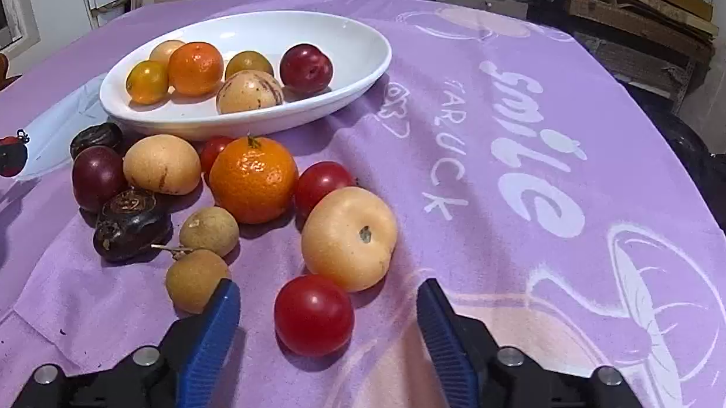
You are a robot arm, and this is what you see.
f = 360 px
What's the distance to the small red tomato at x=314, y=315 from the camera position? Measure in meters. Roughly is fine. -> 0.12 m.
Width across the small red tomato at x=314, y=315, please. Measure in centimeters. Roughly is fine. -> 3 cm.
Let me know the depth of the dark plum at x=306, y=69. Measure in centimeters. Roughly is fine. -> 25 cm.
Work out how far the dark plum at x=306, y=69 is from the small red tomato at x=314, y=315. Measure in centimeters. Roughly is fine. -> 19 cm.
